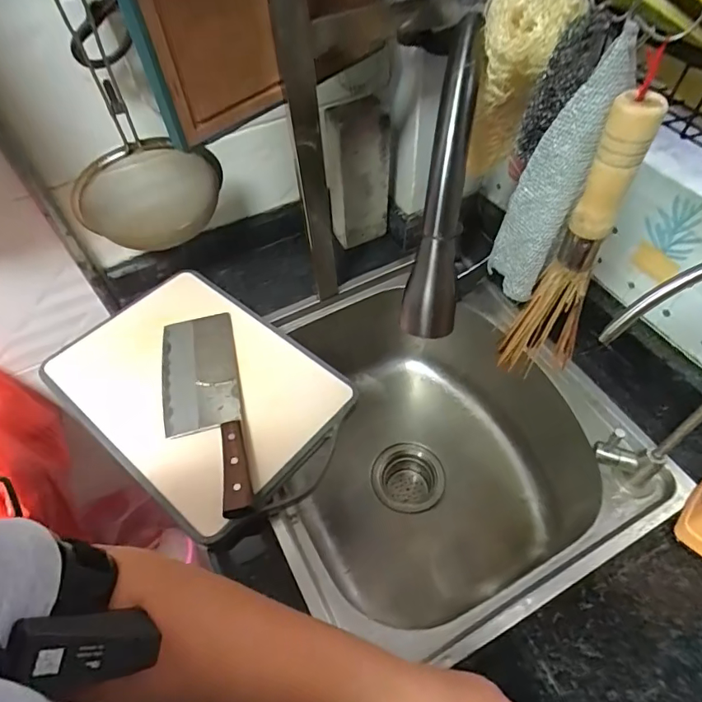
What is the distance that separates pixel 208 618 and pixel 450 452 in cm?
54.4

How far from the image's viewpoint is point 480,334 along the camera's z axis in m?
0.845

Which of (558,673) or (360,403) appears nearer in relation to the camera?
(558,673)

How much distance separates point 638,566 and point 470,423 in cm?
32.8

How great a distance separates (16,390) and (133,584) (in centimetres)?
53.9

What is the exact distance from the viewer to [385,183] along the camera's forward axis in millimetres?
673

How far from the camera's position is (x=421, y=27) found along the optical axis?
45.6 cm

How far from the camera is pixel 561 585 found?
1.473ft

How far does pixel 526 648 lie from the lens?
0.422 meters

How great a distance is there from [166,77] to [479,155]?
0.274 metres

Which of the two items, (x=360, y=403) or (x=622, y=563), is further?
(x=360, y=403)

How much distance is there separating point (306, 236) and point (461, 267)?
24.7cm

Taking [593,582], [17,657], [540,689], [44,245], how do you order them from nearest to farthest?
[17,657], [540,689], [593,582], [44,245]

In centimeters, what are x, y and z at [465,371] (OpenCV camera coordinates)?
(21.2, 3.7, 89.6)

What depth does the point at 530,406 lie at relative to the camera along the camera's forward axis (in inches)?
37.32

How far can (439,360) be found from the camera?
87.3cm

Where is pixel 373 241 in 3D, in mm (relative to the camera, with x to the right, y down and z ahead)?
(34, -167, 734)

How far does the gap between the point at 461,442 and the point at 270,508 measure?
0.383 m

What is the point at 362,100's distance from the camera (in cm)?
61.9

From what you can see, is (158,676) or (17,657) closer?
(17,657)

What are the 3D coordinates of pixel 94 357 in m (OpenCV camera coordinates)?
(-0.379, 0.009, 0.713)

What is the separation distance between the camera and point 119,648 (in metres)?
0.254

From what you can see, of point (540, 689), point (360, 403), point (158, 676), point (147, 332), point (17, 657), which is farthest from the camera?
point (360, 403)
